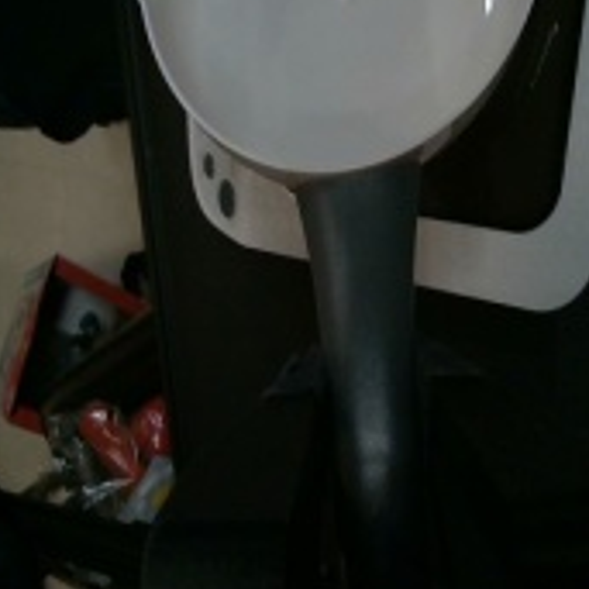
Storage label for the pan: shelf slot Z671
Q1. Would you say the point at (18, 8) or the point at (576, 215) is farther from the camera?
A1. point at (18, 8)

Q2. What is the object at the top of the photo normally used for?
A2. It is normally used for cooking food.

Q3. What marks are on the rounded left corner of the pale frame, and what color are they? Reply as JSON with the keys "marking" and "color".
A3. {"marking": "two oval spots", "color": "dark gray"}

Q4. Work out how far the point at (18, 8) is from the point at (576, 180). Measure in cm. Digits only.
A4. 56.6

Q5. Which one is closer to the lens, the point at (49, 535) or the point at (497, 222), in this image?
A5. point at (497, 222)

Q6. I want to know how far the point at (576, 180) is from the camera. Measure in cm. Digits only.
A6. 17.9

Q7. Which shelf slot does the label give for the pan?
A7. Shelf slot Z671

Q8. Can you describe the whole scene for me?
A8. A pan with a pale inside sits at the top of a dimly lit view, above a dark surface and a light frame with rounded corners. On the left, a lighter floor area holds an open red-edged box and some red items in clear plastic.

